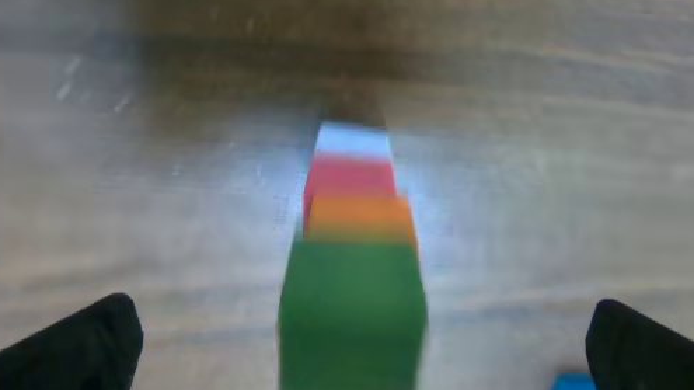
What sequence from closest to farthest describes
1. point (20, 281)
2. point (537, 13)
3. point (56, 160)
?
1. point (537, 13)
2. point (56, 160)
3. point (20, 281)

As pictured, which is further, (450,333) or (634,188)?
(450,333)

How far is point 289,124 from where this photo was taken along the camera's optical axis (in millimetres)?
171

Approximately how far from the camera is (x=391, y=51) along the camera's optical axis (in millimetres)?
159

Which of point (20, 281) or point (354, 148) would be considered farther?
point (20, 281)

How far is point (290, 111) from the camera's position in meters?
0.17

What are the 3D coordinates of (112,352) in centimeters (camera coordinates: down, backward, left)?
(3.1, -9.1, 4.5)

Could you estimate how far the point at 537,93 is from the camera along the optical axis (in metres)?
0.16

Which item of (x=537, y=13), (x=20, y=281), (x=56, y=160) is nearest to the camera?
(x=537, y=13)

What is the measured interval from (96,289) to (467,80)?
0.585 feet

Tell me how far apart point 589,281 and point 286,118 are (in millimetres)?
147

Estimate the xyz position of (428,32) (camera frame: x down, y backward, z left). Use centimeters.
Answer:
(-5.6, -15.6, -2.8)

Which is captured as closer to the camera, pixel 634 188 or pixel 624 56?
pixel 624 56

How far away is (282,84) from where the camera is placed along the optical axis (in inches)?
6.49

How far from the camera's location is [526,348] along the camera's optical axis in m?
0.21

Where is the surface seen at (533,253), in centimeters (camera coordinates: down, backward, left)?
(2.5, -19.2, -7.9)

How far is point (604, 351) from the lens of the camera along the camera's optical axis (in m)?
0.09

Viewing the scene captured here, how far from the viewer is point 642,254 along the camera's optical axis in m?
0.19

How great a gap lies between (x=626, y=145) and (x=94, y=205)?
0.21 metres

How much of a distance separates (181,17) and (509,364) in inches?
8.03

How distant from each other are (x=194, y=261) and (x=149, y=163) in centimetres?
4.6

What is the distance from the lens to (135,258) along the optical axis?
7.74 inches

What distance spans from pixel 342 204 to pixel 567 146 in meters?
0.10
